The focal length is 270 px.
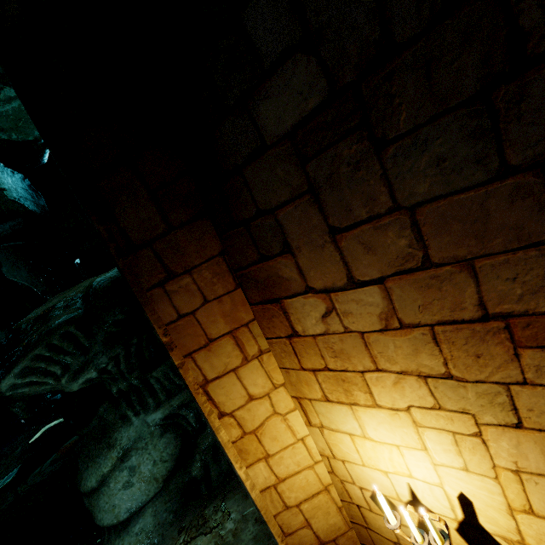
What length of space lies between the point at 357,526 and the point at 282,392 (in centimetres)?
182

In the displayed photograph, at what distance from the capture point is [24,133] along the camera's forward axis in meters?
9.52

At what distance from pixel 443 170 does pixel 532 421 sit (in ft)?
4.59

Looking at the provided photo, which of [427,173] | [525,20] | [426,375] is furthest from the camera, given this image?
[426,375]

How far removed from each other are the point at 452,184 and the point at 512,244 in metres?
0.36

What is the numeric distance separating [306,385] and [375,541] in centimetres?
203

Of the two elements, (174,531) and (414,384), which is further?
(174,531)

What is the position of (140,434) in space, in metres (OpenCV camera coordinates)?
(-2.93, 3.59, 6.03)

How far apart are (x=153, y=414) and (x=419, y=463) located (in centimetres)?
579

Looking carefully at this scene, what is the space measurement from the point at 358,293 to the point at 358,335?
1.10 feet

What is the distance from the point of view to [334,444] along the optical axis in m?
2.56

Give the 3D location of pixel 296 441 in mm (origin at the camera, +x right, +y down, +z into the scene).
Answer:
(242, 1689, 2723)

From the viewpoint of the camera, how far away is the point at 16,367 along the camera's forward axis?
16.0 ft

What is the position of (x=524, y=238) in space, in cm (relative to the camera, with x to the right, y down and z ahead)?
(106, -14, 114)

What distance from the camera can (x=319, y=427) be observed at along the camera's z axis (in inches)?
102

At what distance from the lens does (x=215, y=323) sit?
2.42 metres

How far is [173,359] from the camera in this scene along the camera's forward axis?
2.37m

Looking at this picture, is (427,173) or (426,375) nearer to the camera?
(427,173)

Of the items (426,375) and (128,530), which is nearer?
(426,375)

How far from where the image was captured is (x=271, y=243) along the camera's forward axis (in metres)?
1.97

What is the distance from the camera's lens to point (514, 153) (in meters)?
1.05

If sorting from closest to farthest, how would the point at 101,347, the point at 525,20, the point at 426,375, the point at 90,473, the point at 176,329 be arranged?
the point at 525,20
the point at 426,375
the point at 176,329
the point at 101,347
the point at 90,473

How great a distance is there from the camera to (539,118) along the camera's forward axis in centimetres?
98
